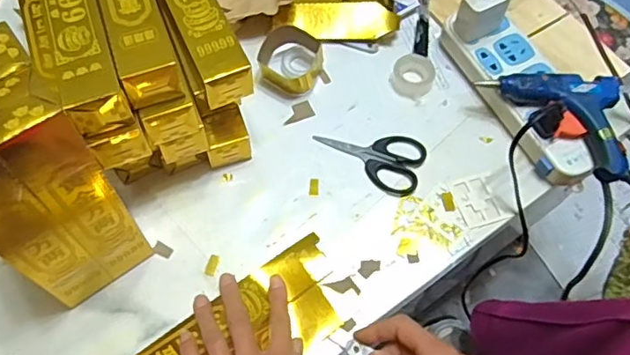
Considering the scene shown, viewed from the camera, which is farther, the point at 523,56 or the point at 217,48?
the point at 523,56

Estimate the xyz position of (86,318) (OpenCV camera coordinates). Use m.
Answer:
(-0.202, 0.123, 0.489)

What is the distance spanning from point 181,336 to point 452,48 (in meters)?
0.397

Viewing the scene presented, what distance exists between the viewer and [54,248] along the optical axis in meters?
0.401

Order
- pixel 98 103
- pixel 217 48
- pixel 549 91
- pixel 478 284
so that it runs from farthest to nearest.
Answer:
1. pixel 478 284
2. pixel 549 91
3. pixel 217 48
4. pixel 98 103

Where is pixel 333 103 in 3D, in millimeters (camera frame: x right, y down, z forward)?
(18, -79, 581)

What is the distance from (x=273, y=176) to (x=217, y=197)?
5.9cm

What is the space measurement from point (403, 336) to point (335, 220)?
0.127 m

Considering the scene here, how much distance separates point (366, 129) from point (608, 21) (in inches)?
27.86

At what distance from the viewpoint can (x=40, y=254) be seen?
39.4 cm

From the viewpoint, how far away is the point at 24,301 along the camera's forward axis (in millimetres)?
491

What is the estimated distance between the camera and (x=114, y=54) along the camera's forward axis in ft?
1.312

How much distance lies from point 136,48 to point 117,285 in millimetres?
225

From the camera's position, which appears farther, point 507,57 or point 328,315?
point 507,57

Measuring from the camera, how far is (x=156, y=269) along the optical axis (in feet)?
1.668

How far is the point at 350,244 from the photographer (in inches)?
20.46

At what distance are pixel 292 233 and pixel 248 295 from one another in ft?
0.229

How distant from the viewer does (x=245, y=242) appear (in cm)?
51.8

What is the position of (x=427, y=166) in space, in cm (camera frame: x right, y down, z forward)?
(10.9, -1.2, 54.9)

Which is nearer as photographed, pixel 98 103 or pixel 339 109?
pixel 98 103

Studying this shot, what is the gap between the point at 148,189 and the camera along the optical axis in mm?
535

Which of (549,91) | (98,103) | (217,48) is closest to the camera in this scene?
(98,103)

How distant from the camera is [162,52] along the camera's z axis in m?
0.404
